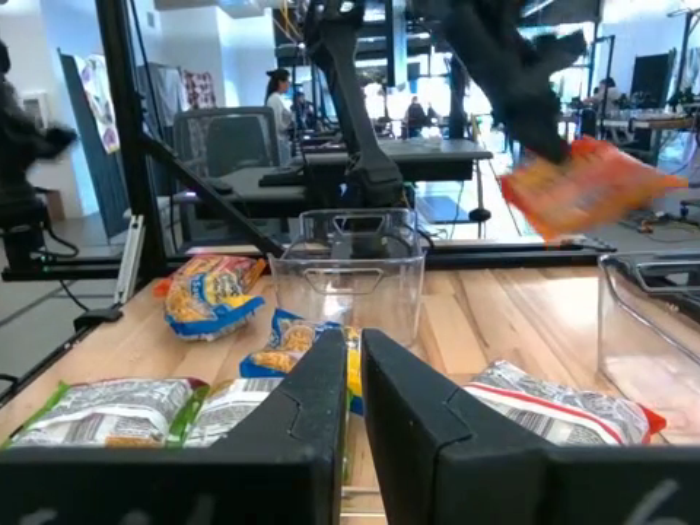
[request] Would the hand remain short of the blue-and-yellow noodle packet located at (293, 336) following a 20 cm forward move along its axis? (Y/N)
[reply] Y
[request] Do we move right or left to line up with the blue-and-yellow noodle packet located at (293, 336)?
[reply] Left
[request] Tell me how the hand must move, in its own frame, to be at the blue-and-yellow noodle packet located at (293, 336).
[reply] Left by 2.9 cm / down by 16.7 cm / forward by 30.6 cm
